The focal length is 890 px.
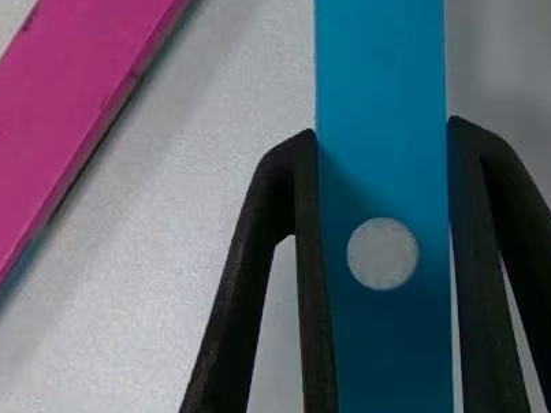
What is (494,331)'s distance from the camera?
9.3 cm

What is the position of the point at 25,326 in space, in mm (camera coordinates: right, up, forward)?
(-44, -21, 159)

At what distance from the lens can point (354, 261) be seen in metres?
0.12

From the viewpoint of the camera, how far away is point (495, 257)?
10.2 cm

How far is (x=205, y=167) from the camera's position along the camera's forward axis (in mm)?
155

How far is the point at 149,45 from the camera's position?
0.15m

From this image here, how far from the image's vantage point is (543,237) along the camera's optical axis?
4.20 inches

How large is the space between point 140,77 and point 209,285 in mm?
38

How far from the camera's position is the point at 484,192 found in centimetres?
11.2

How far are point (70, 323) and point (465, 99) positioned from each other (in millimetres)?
79

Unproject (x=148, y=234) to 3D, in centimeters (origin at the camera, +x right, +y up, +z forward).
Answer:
(-2.2, -0.5, 15.6)

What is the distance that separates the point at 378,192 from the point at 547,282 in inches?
1.13

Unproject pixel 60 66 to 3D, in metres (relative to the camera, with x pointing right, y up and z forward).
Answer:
(-0.035, 0.023, 0.146)

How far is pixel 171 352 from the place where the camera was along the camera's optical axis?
0.512 feet

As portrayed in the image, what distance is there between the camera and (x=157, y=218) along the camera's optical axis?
15.6 cm

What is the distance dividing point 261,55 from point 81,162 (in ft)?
0.12
